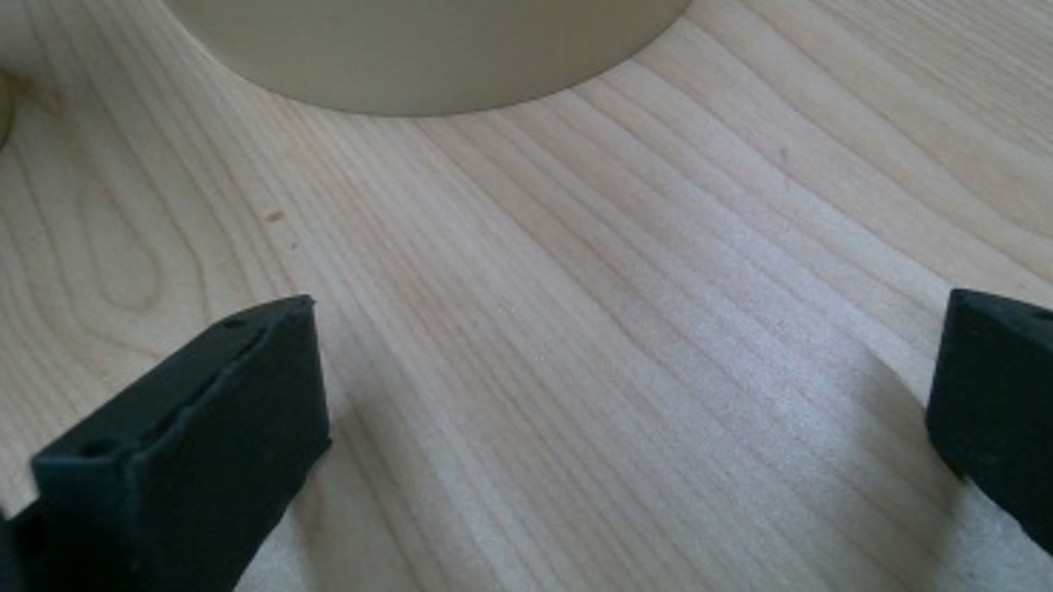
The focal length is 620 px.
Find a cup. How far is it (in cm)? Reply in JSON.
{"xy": [384, 18], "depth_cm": 10.0}
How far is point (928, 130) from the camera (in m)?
0.12
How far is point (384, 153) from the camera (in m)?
0.12
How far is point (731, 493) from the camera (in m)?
0.09
